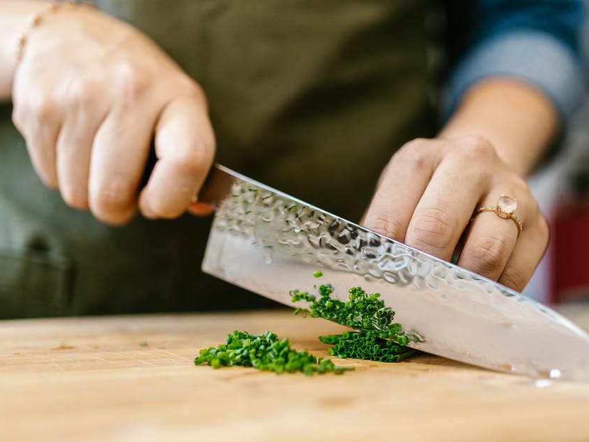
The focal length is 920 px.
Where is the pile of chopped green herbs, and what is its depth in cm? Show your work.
Location: (265, 356)
Opposite edges: (201, 350), (351, 369)
Size in the image = √((351 − 201)² + (369 − 350)²) = 151 px
True size ≈ 6.4 cm
Depth = focal length × true size ÷ size in the image = 920 × 6.4 ÷ 151 = 39.0 cm
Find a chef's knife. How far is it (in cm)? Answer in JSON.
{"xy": [404, 283], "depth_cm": 40.2}
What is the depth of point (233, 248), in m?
0.46
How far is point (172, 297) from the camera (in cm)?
57.8
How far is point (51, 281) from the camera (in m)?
0.55
